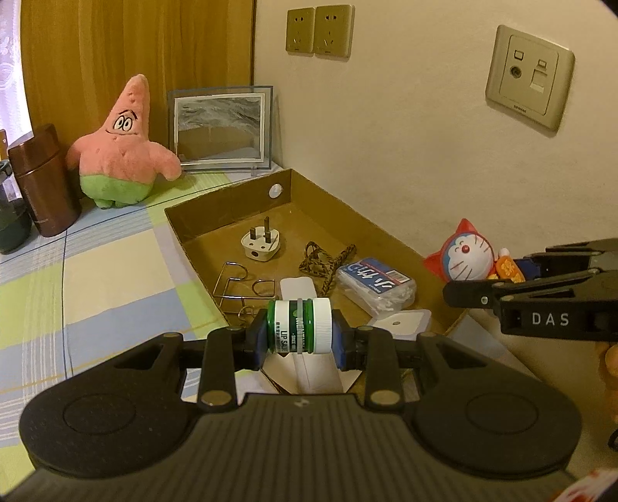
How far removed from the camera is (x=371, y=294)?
292 millimetres

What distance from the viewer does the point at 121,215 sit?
45.0cm

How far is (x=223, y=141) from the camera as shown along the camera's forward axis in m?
0.54

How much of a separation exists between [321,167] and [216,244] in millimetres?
230

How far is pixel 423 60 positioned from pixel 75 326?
53.2 cm

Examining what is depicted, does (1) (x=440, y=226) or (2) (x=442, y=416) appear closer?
(2) (x=442, y=416)

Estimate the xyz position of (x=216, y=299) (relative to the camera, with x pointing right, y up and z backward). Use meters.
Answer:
(-0.098, -0.064, -0.324)

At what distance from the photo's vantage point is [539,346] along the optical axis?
23.9 cm

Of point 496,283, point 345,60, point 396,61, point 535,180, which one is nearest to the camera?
point 496,283

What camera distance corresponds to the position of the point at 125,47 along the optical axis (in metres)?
0.38

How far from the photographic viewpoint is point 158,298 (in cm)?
32.5

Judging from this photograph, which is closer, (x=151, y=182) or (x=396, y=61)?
(x=396, y=61)

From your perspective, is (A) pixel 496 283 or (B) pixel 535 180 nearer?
(A) pixel 496 283

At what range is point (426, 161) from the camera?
31.8 cm

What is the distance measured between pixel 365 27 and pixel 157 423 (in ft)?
1.43

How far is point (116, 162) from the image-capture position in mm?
398

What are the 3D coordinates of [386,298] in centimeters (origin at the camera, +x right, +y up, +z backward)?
(8.7, -5.4, -28.3)

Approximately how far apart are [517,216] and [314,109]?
0.36 m

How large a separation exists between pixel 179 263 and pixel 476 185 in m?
0.39

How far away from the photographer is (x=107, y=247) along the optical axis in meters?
0.39

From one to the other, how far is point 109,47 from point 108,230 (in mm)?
356

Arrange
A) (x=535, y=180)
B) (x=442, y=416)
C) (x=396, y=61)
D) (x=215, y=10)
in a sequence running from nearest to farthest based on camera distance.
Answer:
1. (x=442, y=416)
2. (x=535, y=180)
3. (x=396, y=61)
4. (x=215, y=10)

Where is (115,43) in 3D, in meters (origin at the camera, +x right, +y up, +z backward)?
(-0.352, 0.383, -0.359)
